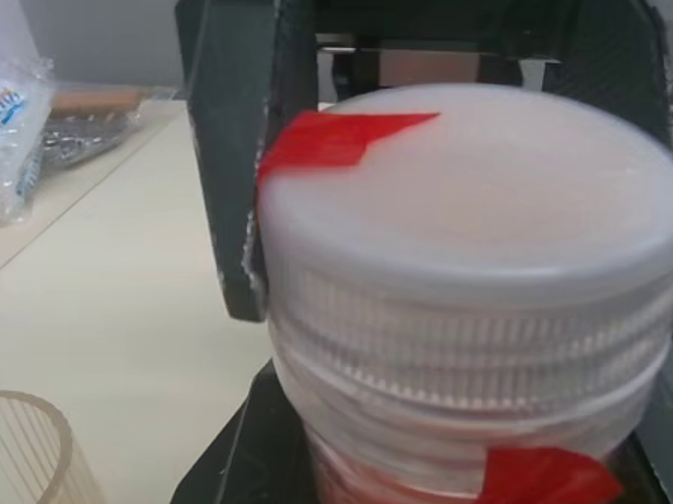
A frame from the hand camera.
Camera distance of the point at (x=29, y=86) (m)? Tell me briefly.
Estimated at 0.481m.
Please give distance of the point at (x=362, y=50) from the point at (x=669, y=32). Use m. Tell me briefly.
About 0.059m apart.
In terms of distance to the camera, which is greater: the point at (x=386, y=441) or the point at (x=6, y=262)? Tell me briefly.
The point at (x=6, y=262) is the more distant one.
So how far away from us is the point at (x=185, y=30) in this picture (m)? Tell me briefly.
0.071m or so.
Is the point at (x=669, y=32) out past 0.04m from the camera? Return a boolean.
true
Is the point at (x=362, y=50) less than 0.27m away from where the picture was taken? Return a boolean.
true
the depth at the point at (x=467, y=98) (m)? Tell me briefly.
Roughly 0.063m from the viewpoint.
